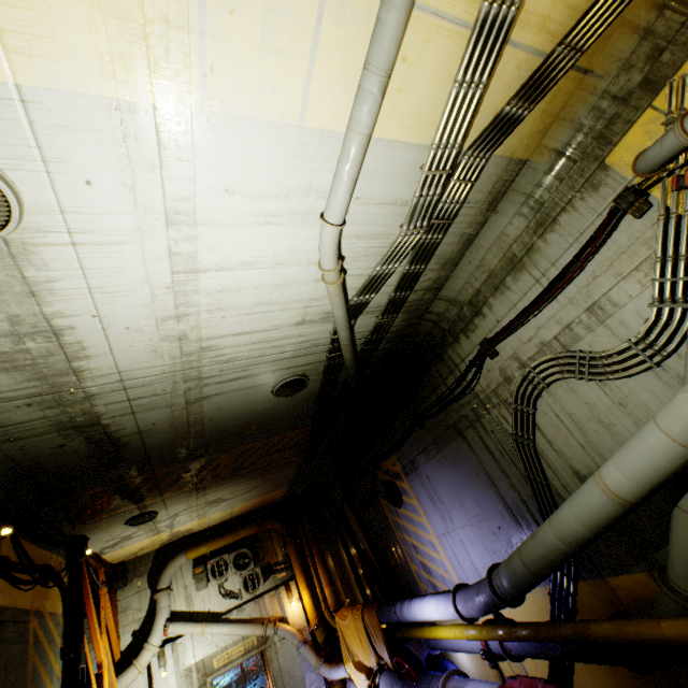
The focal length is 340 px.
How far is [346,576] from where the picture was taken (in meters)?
14.8

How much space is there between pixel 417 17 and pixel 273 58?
1.33 meters

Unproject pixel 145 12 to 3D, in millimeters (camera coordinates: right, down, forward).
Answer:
(-1330, -2224, 2307)

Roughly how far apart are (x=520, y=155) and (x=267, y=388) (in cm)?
583

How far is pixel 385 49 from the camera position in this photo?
283cm

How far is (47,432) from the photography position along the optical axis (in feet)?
17.4

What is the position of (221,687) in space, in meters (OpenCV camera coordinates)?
(-8.80, 24.76, 24.80)

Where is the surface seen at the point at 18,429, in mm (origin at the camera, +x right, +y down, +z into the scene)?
(-4701, 1235, 4973)

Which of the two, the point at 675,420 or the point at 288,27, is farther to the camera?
the point at 675,420

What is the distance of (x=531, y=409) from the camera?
586 cm

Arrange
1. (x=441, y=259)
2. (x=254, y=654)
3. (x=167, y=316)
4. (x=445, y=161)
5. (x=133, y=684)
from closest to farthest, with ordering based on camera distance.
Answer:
(x=445, y=161)
(x=167, y=316)
(x=441, y=259)
(x=133, y=684)
(x=254, y=654)

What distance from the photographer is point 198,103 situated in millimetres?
2818

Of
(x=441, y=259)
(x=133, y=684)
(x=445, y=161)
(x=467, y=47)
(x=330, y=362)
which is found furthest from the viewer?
(x=133, y=684)

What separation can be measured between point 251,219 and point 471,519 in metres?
7.61

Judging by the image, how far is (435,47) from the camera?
323cm

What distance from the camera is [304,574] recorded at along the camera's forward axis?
13.8m

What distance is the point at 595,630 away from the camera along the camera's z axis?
450cm

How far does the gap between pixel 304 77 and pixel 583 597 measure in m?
8.25

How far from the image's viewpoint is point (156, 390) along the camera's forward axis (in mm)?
5590

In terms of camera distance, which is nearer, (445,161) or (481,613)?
(445,161)

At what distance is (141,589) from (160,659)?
2.33 metres

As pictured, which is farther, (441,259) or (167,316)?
(441,259)

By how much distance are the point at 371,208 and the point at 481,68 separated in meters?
1.74
